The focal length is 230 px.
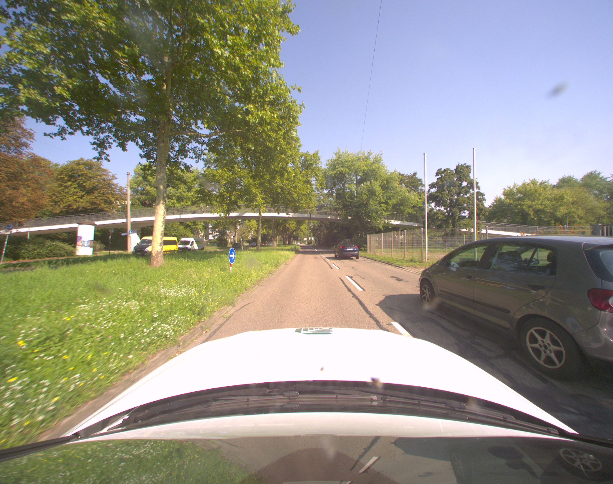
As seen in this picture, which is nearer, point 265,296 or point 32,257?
point 265,296

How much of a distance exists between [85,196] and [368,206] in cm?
4447

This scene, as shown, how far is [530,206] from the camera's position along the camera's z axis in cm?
3781

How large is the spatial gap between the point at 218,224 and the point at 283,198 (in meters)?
46.9

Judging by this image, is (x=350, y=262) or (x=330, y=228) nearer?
(x=350, y=262)

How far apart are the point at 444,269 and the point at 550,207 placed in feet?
153

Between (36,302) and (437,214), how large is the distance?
34.2m

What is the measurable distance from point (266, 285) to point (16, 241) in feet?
97.4

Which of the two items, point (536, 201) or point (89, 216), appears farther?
point (89, 216)

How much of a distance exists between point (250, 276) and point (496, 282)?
7251 mm

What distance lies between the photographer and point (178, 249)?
60.7 ft

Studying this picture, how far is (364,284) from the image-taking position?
8044mm

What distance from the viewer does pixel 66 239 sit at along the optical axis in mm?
38606

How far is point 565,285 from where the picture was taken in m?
2.41

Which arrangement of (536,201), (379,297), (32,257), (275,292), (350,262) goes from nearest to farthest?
(379,297), (275,292), (350,262), (32,257), (536,201)

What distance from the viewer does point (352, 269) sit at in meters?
13.0

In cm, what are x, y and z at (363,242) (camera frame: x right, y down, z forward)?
(667, 24, 2918)

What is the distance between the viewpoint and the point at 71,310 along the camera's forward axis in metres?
3.78

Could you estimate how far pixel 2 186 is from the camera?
1750cm

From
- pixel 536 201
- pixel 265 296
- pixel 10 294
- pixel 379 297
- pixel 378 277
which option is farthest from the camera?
pixel 536 201

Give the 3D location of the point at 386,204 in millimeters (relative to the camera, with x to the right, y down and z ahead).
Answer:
(8783, -4176, 26694)

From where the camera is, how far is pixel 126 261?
11904mm

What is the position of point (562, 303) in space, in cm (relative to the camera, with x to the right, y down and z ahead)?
(259, 64, 236)
